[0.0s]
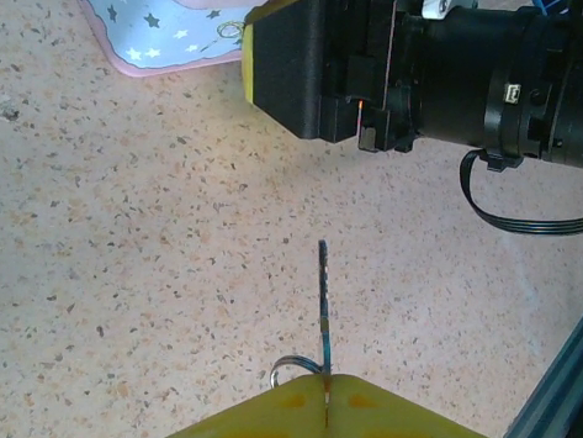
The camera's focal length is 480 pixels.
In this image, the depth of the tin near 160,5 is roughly 18.6 centimeters.
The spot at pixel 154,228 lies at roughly 21.9 centimeters from the camera.
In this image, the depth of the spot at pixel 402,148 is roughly 21.0 centimeters.
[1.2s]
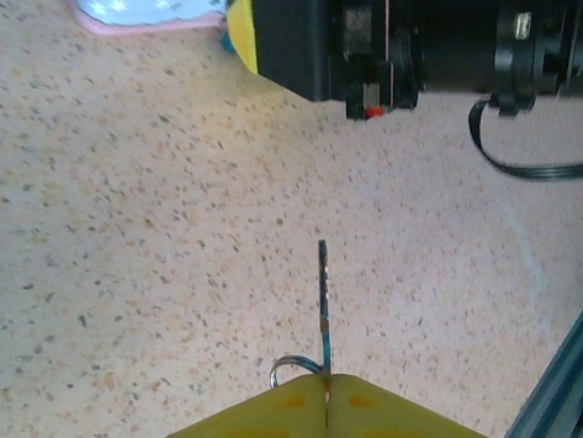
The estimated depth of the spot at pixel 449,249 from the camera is 32.6 centimeters.
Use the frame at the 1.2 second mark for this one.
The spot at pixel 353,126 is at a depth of 30.4 centimeters.
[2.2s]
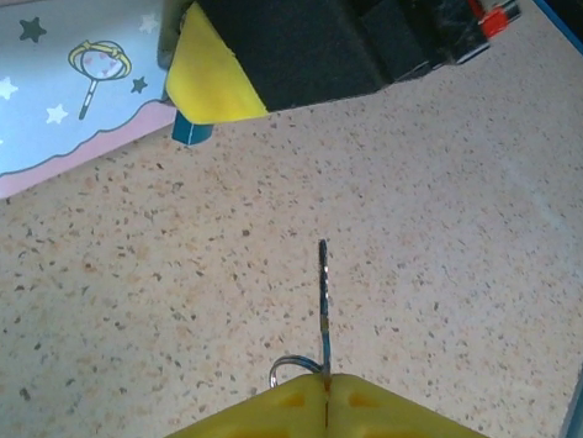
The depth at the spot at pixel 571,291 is 31.8 centimeters.
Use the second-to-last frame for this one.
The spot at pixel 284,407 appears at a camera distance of 7.7 centimeters.
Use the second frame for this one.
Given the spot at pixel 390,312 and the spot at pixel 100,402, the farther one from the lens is the spot at pixel 390,312.
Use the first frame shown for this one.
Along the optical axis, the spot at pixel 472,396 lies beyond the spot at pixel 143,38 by 11.3 centimeters.
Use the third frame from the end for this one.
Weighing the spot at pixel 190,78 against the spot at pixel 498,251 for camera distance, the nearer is the spot at pixel 190,78.
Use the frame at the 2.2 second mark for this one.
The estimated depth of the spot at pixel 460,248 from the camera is 28.6 centimeters.
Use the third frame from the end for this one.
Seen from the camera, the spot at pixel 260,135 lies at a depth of 27.1 centimeters.
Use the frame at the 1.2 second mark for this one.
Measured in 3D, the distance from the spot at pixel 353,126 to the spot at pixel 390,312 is 11.8 centimeters.
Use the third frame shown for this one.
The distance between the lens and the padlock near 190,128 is 16.4 centimeters.
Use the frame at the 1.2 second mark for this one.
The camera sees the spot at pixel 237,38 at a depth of 22.8 centimeters.
